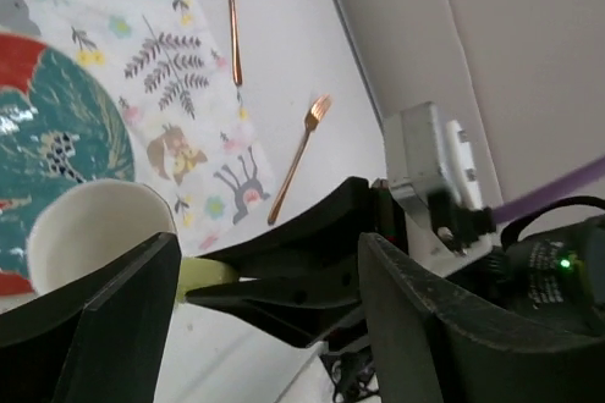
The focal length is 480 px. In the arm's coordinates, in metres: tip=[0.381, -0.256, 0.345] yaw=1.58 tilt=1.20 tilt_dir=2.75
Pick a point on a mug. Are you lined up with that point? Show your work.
Mug: pixel (100, 219)
Spot straight below the gripper: (53, 250)
Offset right in the image ≈ 0.025 m
Offset up in the image ≈ 0.019 m
Image right, in the arm's axes = (cos(yaw), sin(yaw)) = (cos(1.58), sin(1.58)) = (-0.009, 1.000)
Image up, in the arm's axes = (-sin(yaw), cos(yaw)) = (-1.000, -0.009)
Move = offset right * image right + offset up * image up = 0.025 * (-0.009, 1.000) + 0.019 * (-1.000, -0.009) = (-0.019, 0.025) m
New position = tip + move = (0.381, -0.256) + (-0.019, 0.025) = (0.362, -0.231) m
Distance to move = sqrt((-0.019)^2 + 0.025^2) = 0.031 m
Lined up (within 0.02 m)? 0.031 >= 0.02, so no
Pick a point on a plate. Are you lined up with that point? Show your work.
Plate: pixel (3, 123)
Spot straight below the gripper: (53, 250)
Offset right in the image ≈ 0.002 m
Offset up in the image ≈ 0.105 m
Image right, in the arm's axes = (cos(yaw), sin(yaw)) = (cos(1.58), sin(1.58)) = (-0.009, 1.000)
Image up, in the arm's axes = (-sin(yaw), cos(yaw)) = (-1.000, -0.009)
Move = offset right * image right + offset up * image up = 0.002 * (-0.009, 1.000) + 0.105 * (-1.000, -0.009) = (-0.105, 0.001) m
New position = tip + move = (0.381, -0.256) + (-0.105, 0.001) = (0.276, -0.255) m
Distance to move = sqrt((-0.105)^2 + 0.001^2) = 0.105 m
Lined up (within 0.02 m)? 0.105 >= 0.02, so no
